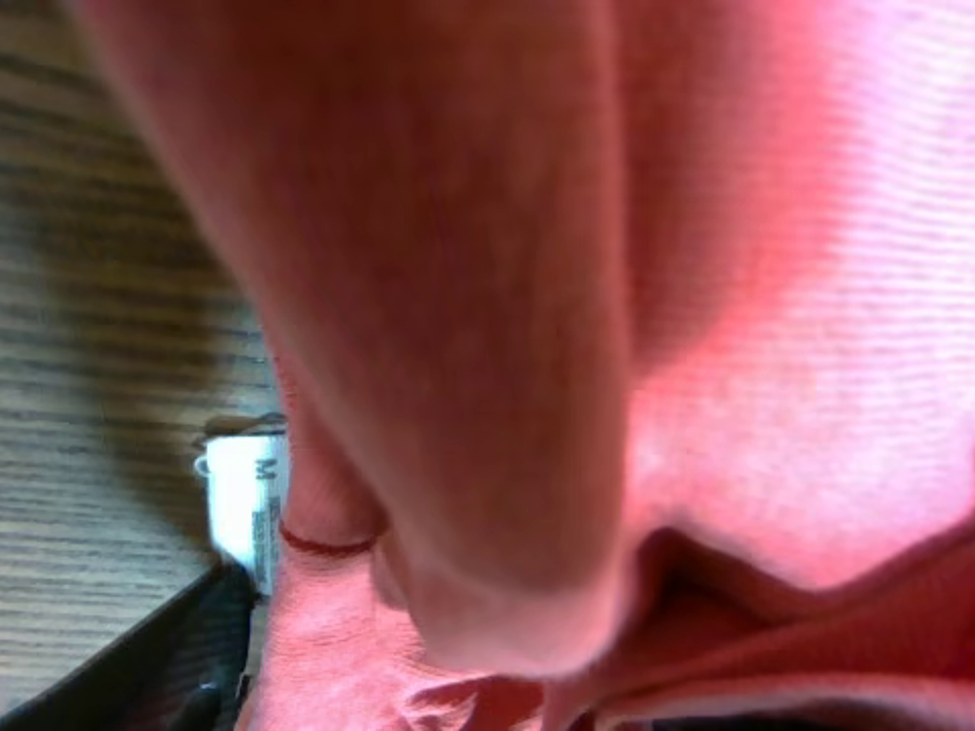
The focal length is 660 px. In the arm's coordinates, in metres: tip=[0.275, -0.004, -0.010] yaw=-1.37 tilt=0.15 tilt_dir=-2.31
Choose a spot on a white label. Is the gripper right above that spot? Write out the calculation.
White label: at (244, 468)
Going straight down, the gripper lands at: (422, 600)
Error right in the picture ≈ -0.023 m
Error up in the picture ≈ 0.024 m
Picture right, in the arm's axes = (cos(yaw), sin(yaw)) = (cos(-1.37), sin(-1.37)) = (0.199, -0.980)
Picture up, in the arm's axes = (-sin(yaw), cos(yaw)) = (0.980, 0.199)
Move = error right * picture right + error up * picture up = -0.023 * (0.199, -0.980) + 0.024 * (0.980, 0.199) = (0.019, 0.027) m
New position = tip + move = (0.275, -0.004) + (0.019, 0.027) = (0.294, 0.023) m
Distance to move = sqrt(0.019^2 + 0.027^2) = 0.033 m
Lined up (within 0.02 m)? 0.033 >= 0.02, so no
